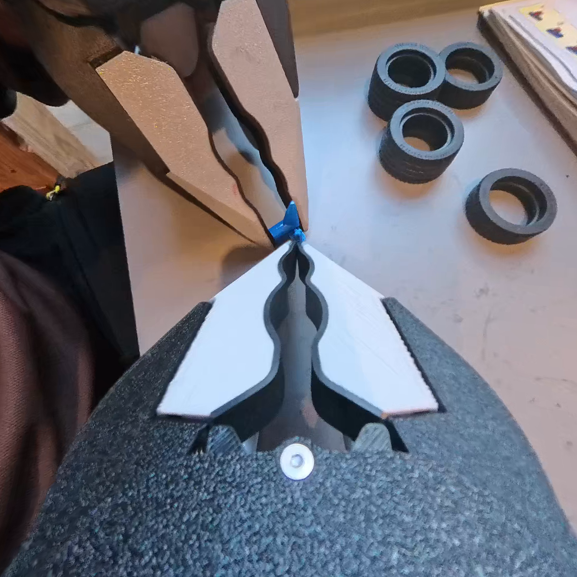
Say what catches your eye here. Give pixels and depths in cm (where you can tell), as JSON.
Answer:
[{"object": "open instruction booklet", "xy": [572, 78], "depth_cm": 16.4}, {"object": "tiny blue pin", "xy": [298, 236]}]

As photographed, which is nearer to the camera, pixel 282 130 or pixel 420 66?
pixel 282 130

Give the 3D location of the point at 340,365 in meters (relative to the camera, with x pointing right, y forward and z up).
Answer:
(0.013, 0.075, -0.019)

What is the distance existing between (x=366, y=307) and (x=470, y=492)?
0.173 ft

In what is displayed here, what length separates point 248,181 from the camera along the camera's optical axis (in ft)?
0.587

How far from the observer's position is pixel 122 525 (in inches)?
1.84

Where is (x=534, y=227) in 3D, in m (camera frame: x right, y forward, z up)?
(0.131, 0.149, 0.032)

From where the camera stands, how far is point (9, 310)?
0.573 ft

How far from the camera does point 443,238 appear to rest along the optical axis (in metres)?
0.165

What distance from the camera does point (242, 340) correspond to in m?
0.083

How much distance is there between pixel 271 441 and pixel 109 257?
0.217 m

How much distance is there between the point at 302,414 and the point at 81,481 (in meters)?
0.104

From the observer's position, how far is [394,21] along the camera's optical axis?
0.207 metres

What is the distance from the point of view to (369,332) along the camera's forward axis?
0.084m

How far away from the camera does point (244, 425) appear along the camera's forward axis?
0.232 ft

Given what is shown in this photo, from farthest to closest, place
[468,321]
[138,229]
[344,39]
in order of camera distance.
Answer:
[344,39], [138,229], [468,321]

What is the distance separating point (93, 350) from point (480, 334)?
0.267 m

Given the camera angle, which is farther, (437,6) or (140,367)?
(437,6)
